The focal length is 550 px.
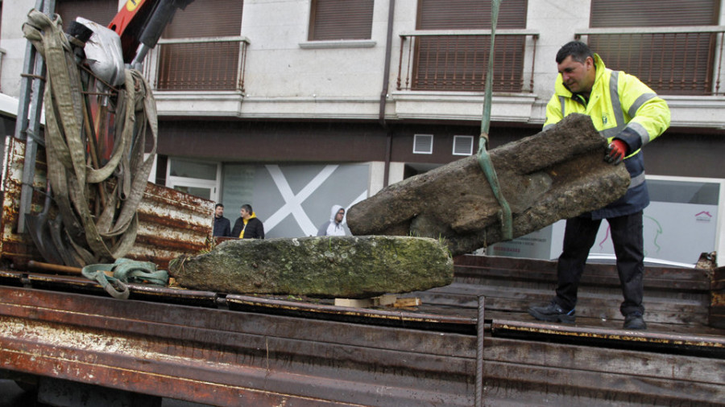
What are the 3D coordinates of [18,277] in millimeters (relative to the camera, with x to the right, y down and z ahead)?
(-1654, 354, 2619)

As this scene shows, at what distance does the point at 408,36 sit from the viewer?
1012 cm

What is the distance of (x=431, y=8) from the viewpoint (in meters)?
10.3

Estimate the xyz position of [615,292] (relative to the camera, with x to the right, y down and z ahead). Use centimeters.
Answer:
(162, 57, 349)

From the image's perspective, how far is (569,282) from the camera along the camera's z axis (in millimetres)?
3104

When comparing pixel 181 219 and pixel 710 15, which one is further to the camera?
pixel 710 15

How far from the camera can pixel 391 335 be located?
6.54 feet

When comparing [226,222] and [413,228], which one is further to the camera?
[226,222]

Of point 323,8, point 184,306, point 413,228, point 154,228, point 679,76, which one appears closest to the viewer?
point 184,306

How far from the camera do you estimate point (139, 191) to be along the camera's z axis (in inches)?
142

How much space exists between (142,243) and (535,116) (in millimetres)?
7237

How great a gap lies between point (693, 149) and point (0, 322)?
964 centimetres

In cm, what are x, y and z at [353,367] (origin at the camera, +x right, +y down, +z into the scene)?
(-3, 61, 203)

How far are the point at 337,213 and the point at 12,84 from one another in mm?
9239

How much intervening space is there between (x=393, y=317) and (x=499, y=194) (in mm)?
1220

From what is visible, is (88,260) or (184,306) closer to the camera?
(184,306)

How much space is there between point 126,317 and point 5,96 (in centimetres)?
320

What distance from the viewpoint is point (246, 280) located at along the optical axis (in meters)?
2.67

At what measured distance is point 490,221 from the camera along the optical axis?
121 inches

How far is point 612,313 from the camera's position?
3232 mm

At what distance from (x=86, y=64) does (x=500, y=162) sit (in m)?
2.61

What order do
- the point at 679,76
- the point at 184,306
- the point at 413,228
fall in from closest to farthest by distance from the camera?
the point at 184,306
the point at 413,228
the point at 679,76

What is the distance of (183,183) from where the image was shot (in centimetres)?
1194
